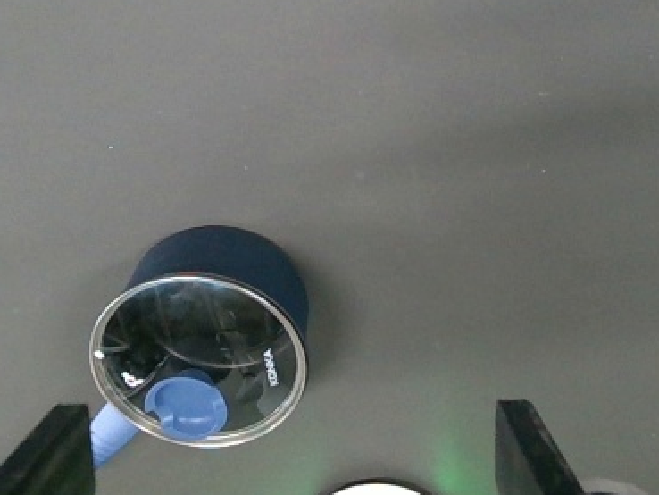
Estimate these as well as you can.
Question: How far back from the lens is the dark blue pot at (211,340), in meters?
Answer: 0.537

Question: Estimate the camera's range to the surface at (154,50). Use meters.
Answer: 0.513

Question: Say how far the surface at (395,335) is from the surface at (275,399). Use meters.
Answer: 0.133

Question: How far away from the viewer does the surface at (47,190) sit, in meters?
Answer: 0.577

Question: Camera-to-surface at (238,31) range, in meters?
Answer: 0.503

Question: Under 1 m from the camera, the surface at (74,122)? Write 1 for yes and 0 for no.
Answer: 1

Question: The surface at (222,236) — depth, in meters?
Answer: 0.576

